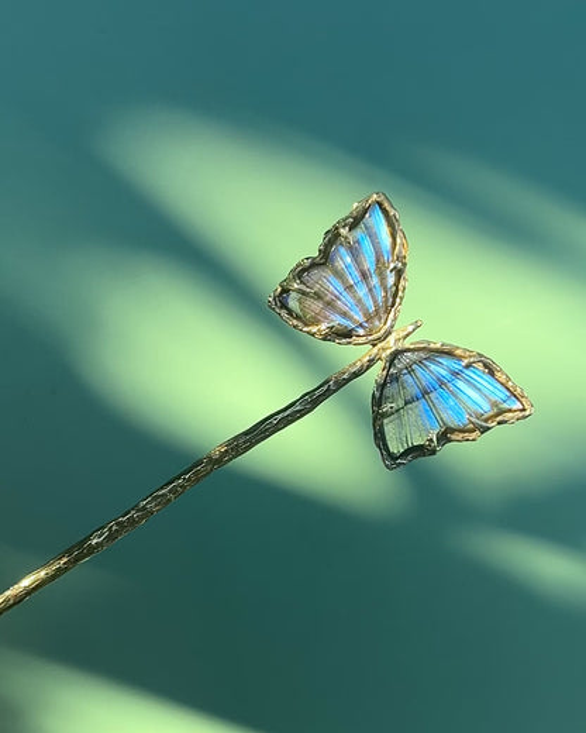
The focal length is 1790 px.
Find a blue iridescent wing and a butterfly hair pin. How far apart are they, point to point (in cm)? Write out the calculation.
Blue iridescent wing: pixel (440, 401), depth ≈ 24.4 cm
Butterfly hair pin: pixel (410, 371), depth ≈ 24.2 cm
Gap in the image plane ≈ 0.6 cm
Depth gap = 24.4 - 24.2 = 0.2 cm
Distance = √(gap in the image plane² + depth gap²) = √(0.6² + 0.2²) = 0.6 cm
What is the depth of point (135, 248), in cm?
29.6
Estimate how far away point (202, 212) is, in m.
0.296
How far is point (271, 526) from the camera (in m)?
0.310
